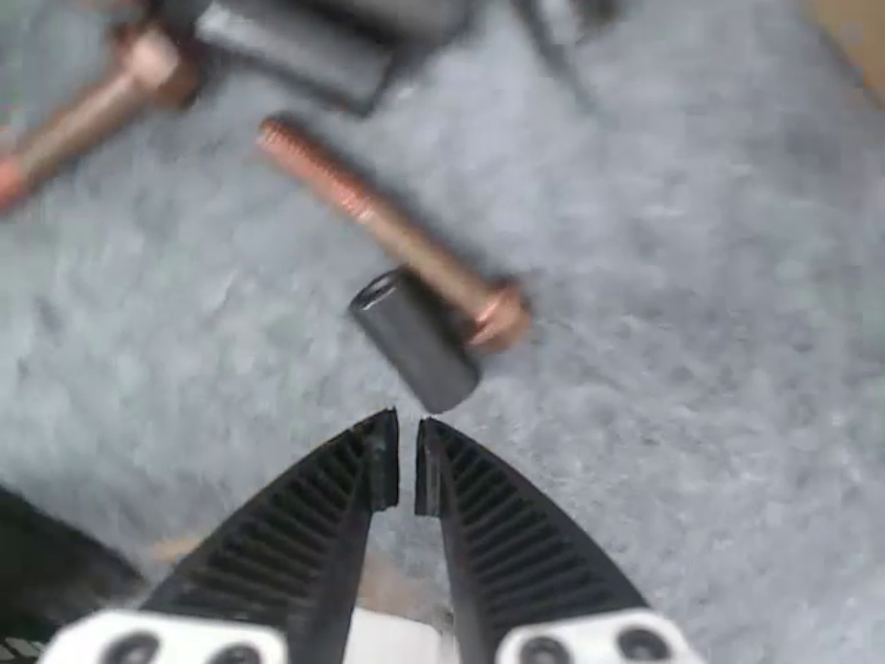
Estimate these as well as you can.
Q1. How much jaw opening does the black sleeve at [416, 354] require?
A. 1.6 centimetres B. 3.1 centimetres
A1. A.

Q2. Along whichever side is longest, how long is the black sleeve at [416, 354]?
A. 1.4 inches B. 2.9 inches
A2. A.

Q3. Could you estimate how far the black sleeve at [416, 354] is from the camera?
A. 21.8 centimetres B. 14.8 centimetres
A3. B.

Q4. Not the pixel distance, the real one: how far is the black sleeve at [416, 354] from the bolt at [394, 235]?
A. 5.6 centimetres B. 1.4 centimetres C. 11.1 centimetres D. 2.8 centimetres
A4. D.

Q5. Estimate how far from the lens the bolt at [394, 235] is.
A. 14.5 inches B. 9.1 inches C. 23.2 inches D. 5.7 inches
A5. D.

